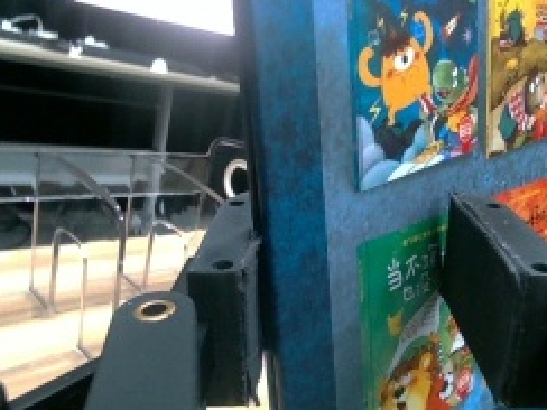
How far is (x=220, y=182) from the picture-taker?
1.564 ft

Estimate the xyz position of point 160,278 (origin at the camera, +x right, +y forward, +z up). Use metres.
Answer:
(-0.108, 0.478, -0.071)

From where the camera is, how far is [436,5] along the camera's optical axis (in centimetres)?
9.5

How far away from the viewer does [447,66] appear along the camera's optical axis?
9.8 cm

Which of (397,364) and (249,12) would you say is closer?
(249,12)

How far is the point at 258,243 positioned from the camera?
0.08m

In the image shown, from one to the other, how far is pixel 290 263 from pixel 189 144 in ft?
7.94

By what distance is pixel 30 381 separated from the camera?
1.063 feet

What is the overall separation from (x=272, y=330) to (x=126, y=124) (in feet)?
6.81

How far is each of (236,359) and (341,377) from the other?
0.97 inches

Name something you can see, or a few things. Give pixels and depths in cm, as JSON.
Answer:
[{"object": "book", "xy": [462, 137], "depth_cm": 10.6}]

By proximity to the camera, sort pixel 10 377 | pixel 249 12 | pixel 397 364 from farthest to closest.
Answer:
1. pixel 10 377
2. pixel 397 364
3. pixel 249 12

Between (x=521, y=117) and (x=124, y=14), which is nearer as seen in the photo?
(x=521, y=117)

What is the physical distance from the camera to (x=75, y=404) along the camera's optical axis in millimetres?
70

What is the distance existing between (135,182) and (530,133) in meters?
0.34

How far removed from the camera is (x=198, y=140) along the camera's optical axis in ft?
8.11

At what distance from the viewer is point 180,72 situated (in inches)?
65.12

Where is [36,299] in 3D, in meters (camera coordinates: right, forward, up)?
(-0.192, 0.413, -0.077)
